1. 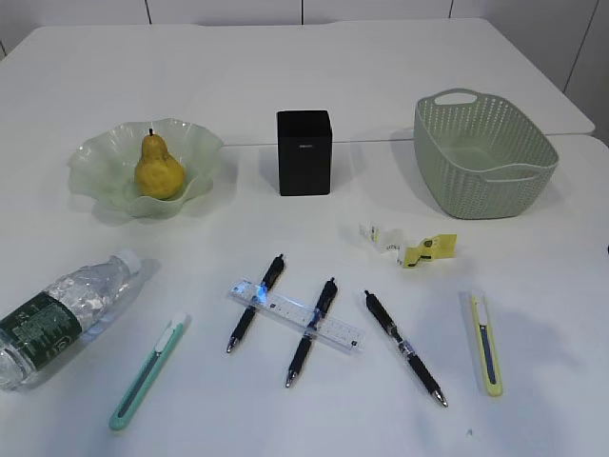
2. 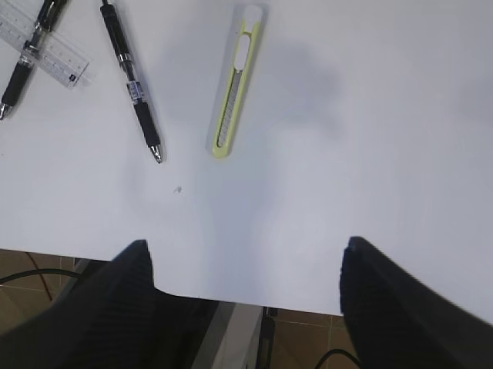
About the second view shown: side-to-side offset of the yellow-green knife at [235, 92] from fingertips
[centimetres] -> Maybe 0.4 centimetres left.
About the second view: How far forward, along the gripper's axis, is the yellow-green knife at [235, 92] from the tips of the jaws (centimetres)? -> Something like 21.4 centimetres.
